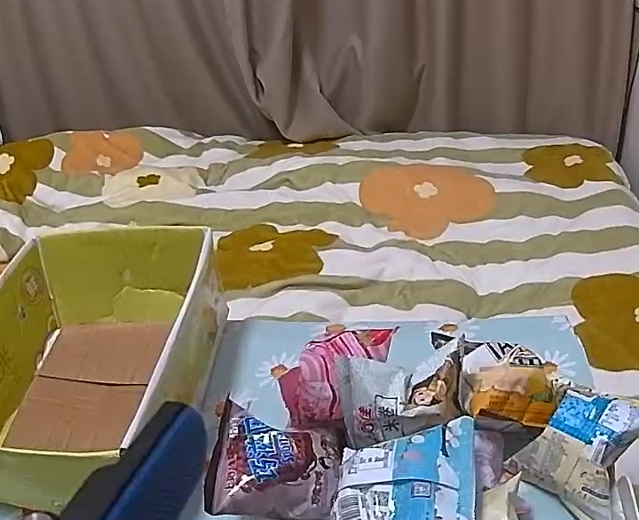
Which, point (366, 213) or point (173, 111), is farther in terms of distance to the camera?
point (173, 111)

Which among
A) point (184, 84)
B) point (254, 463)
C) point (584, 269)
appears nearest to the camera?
point (254, 463)

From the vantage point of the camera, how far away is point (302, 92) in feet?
4.887

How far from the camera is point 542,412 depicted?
41.4 cm

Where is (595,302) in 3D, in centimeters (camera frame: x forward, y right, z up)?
(80.0, 44.2, -7.1)

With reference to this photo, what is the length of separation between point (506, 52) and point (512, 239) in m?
0.775

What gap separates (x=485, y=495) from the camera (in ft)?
1.202

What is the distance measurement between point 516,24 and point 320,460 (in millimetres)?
1421

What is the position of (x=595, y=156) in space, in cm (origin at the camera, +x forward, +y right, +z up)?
(118.4, 66.0, 25.3)

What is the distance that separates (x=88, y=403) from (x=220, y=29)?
1261mm

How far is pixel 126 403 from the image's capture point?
576mm

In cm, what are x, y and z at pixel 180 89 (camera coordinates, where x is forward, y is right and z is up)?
(164.9, -46.0, 53.2)

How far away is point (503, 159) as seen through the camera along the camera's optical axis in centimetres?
124.3

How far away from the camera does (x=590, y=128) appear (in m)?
1.527

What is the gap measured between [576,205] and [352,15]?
2.783ft

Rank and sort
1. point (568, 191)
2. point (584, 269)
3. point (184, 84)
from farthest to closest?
point (184, 84) → point (568, 191) → point (584, 269)

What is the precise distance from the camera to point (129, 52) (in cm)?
158.5

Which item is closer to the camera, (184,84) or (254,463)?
(254,463)

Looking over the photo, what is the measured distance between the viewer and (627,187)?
106.6cm

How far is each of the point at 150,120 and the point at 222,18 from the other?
1.385 ft

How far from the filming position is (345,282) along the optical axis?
36.78 inches

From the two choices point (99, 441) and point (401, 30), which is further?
point (401, 30)

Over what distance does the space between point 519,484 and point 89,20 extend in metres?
1.742
